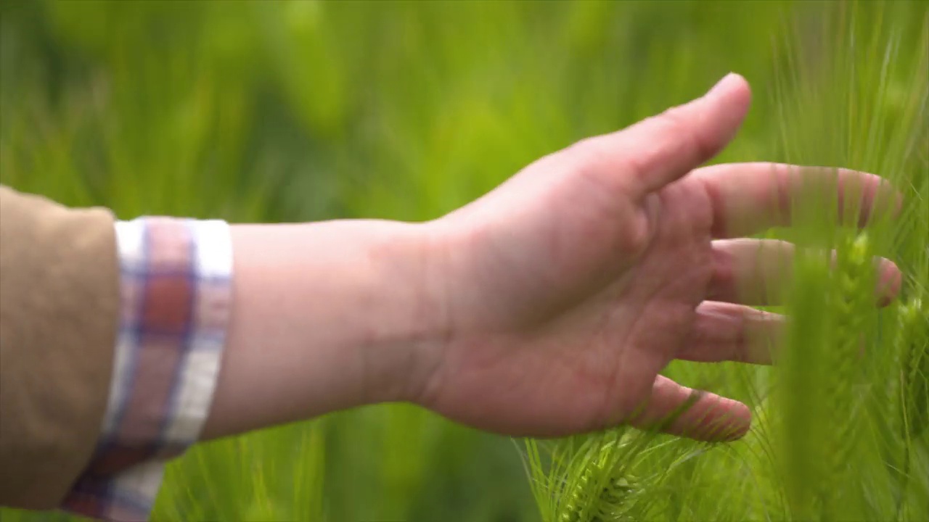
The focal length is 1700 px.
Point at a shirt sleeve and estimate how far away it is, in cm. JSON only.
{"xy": [157, 359], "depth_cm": 60.2}
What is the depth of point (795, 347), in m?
0.52
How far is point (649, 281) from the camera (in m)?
0.66
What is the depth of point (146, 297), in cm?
60.3
